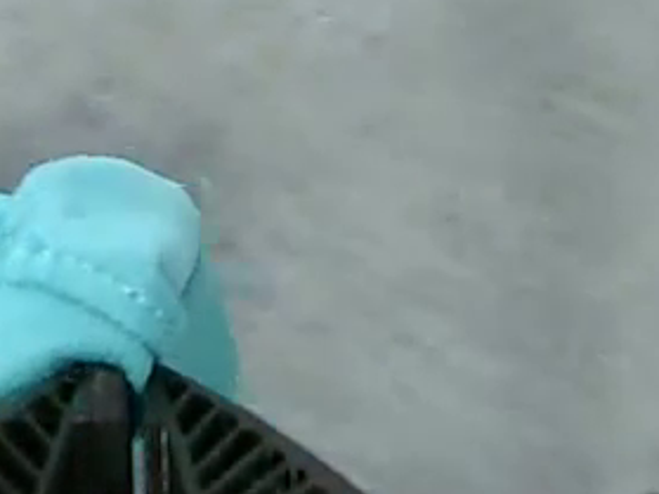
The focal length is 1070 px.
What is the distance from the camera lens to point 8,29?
17.71 inches

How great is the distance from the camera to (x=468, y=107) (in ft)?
1.674

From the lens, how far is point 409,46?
1.693 feet

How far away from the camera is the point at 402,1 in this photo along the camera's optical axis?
1.732 feet

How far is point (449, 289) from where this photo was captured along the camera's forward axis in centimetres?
46.3

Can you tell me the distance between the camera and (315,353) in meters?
0.430

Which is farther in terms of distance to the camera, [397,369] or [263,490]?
[397,369]

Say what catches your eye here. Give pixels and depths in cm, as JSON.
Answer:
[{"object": "worktop", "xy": [390, 13], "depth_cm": 52.2}]

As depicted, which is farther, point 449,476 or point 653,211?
point 653,211

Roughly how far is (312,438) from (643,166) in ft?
0.718

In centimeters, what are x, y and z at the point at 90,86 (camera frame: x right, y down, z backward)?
(-10.2, -6.9, -45.1)

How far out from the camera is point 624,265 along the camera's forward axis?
0.497 m

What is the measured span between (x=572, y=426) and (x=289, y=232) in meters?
0.137

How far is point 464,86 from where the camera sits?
515mm

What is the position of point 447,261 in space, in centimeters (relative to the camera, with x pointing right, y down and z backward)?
(5.0, 0.6, -46.9)

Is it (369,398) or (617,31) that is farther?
(617,31)

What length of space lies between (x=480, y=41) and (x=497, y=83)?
25 mm

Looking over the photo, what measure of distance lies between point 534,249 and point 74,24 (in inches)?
8.86
